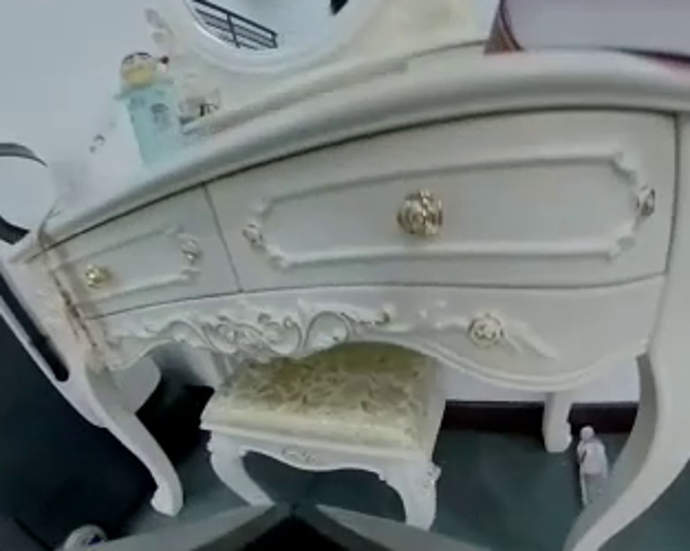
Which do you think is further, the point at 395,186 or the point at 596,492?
the point at 596,492

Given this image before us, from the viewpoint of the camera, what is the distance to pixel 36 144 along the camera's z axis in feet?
2.674

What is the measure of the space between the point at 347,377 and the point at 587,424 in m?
0.699

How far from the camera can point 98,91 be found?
70.6cm

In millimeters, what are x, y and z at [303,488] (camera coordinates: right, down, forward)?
(-96, 537, 732)

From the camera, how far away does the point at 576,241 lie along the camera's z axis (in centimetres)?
22.4

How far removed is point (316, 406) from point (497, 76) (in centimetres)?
40.6

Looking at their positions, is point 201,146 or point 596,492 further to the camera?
point 596,492

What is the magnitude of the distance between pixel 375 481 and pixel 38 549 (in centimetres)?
85.2

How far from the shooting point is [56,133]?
781mm

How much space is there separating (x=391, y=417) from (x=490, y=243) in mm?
255

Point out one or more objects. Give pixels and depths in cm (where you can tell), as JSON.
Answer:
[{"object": "book", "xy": [618, 16]}, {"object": "table", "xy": [453, 214], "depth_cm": 24.9}]

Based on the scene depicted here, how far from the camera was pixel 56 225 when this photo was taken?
353mm

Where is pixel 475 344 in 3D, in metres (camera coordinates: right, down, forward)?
(0.112, 0.056, 0.276)

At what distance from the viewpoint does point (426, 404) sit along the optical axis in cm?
43.5

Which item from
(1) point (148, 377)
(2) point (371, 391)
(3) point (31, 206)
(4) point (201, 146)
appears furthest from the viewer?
(1) point (148, 377)

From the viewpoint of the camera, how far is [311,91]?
53.0 centimetres

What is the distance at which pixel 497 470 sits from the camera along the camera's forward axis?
697 millimetres
